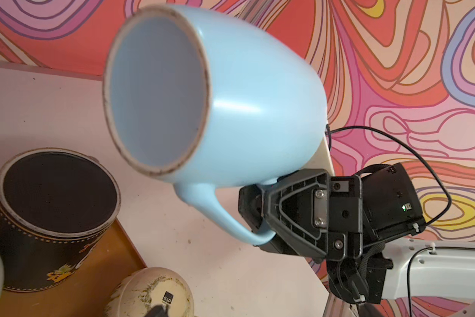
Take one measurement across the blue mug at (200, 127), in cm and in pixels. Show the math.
Actual size ≈ 8.0 cm
Endpoints: (164, 180), (265, 32)
Size in the image = √((265 − 164)² + (180 − 32)²) = 179 px
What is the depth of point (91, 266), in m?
0.34
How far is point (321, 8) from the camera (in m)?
0.66
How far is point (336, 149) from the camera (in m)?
0.70
